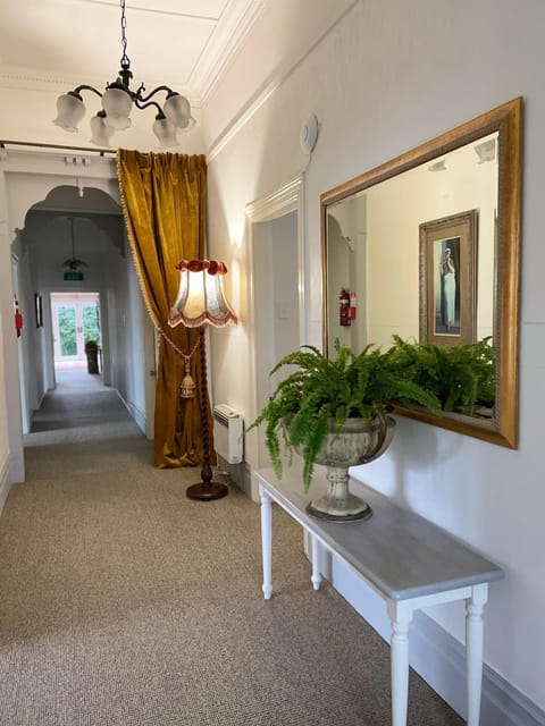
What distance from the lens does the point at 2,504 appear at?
12.5ft

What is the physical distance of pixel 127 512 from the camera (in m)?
3.69

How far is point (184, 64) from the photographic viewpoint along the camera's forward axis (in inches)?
153

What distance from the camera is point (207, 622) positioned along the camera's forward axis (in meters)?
2.33

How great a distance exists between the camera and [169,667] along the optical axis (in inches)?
80.4

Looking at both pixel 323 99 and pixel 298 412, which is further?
pixel 323 99

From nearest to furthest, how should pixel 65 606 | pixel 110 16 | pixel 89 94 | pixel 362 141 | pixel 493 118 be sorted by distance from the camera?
pixel 493 118 → pixel 362 141 → pixel 65 606 → pixel 110 16 → pixel 89 94

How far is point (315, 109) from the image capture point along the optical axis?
8.11 ft

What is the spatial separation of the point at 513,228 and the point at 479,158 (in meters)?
0.27

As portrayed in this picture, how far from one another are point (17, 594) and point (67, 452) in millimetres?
2911

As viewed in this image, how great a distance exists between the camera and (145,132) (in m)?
4.33

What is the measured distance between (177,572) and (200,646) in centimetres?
67

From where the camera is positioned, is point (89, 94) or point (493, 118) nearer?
point (493, 118)

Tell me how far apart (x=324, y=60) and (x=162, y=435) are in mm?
3297

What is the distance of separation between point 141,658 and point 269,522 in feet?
2.48

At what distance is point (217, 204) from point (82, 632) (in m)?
3.18

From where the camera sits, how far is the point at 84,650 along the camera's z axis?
7.08 ft

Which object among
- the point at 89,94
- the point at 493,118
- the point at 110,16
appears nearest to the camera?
the point at 493,118

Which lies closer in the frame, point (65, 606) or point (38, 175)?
point (65, 606)

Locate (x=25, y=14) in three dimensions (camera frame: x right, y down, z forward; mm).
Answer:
(-1506, -2129, 3162)

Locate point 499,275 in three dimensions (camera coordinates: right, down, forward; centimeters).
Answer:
(63, -24, 144)

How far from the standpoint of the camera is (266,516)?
2.39m

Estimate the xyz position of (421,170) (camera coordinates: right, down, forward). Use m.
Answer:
(0.51, -0.65, 1.76)
